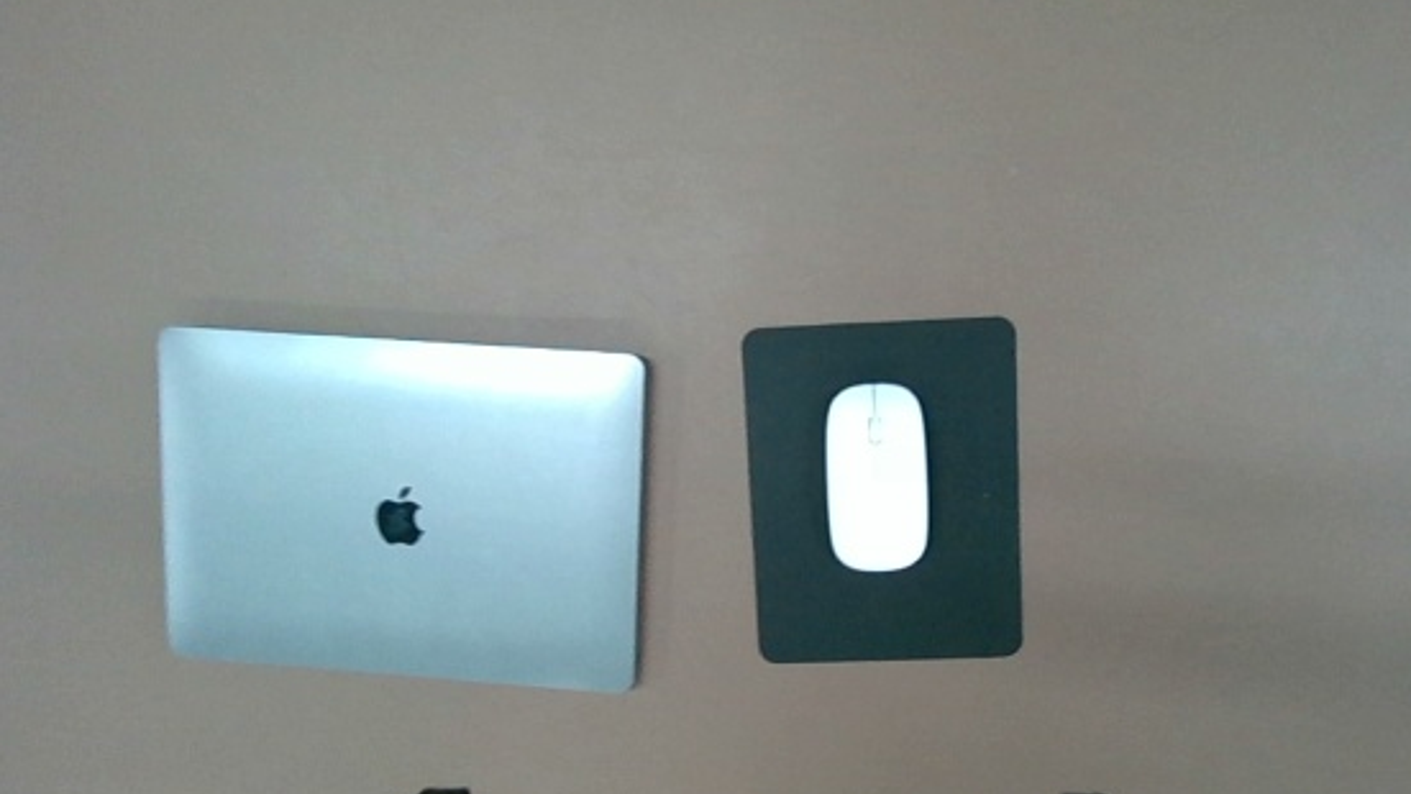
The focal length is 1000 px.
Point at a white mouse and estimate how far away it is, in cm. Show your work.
Location: (874, 421)
Edge pixels: (874, 384), (880, 571)
Size in pixels = √((880 − 874)² + (571 − 384)²) = 187 px
Actual size ≈ 11.2 cm
Distance from the camera = focal length × actual size ÷ size in pixels = 1000 × 11.2 ÷ 187 = 59.9 cm
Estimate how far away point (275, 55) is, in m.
0.592
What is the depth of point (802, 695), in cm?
62.6
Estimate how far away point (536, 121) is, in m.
0.590
